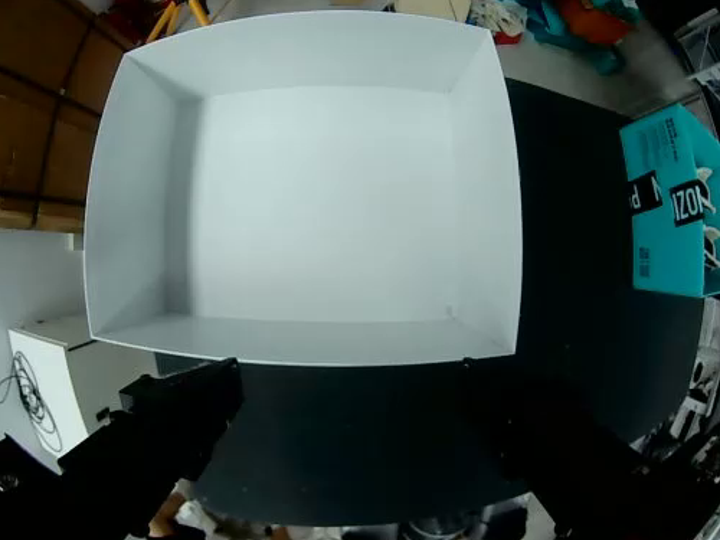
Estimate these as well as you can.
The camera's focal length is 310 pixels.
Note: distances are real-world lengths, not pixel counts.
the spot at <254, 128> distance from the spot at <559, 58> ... 1.752 m
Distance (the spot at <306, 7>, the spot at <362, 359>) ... 1.553 m
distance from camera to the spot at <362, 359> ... 0.220 m
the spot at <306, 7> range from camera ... 1.026 m
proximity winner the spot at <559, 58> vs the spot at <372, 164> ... the spot at <372, 164>
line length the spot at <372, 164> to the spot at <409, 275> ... 0.135 m
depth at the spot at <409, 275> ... 0.347 m
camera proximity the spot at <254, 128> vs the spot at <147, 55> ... the spot at <147, 55>
